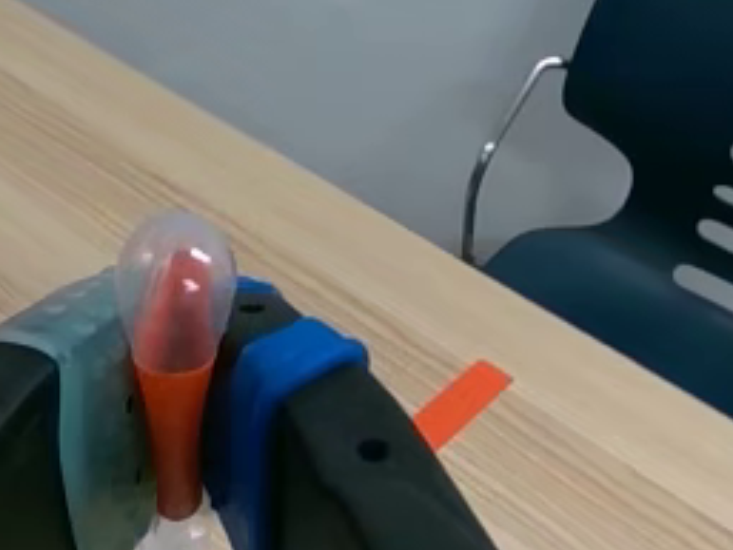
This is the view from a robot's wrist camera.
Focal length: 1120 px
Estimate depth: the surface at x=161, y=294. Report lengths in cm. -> ~9.1 centimeters
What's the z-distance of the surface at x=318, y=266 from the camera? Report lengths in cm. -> ~57.7 centimeters
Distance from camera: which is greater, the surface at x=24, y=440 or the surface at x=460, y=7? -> The surface at x=460, y=7
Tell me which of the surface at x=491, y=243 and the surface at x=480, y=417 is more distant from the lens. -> The surface at x=491, y=243
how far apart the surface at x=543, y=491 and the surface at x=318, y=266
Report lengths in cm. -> ~16.7 centimeters
